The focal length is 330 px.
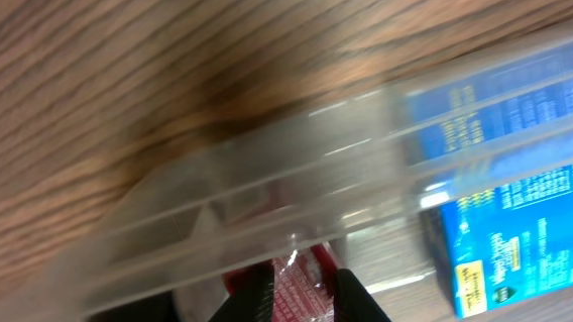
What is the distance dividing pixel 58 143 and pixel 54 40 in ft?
0.150

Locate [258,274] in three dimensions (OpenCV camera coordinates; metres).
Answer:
(-0.007, 0.029, 0.085)

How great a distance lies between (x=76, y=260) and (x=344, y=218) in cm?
14.6

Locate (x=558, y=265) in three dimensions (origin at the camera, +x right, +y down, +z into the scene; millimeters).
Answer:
(121, 47, 138)

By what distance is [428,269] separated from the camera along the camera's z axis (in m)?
0.184

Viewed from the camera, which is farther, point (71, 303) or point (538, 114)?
point (71, 303)

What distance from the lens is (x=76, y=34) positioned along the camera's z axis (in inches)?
5.35

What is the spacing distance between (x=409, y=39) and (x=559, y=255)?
114 millimetres

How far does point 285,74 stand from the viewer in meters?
0.142

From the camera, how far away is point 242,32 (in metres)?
0.136

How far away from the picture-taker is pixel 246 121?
0.150m

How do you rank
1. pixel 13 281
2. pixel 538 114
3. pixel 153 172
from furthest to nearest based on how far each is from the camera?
1. pixel 13 281
2. pixel 153 172
3. pixel 538 114

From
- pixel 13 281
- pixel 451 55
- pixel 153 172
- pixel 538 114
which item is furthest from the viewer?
pixel 13 281

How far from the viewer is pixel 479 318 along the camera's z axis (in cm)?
20.1

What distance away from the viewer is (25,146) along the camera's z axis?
155 millimetres

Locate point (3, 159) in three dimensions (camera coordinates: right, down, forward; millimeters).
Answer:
(-131, 0, 157)

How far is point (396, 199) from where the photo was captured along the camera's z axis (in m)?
0.166

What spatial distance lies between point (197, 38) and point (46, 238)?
132 mm

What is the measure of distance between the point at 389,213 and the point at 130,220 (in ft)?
0.439

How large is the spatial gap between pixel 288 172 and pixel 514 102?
98 millimetres

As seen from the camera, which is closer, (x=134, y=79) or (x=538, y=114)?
(x=538, y=114)

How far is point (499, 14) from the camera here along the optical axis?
0.132 metres

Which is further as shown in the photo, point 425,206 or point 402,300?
point 402,300
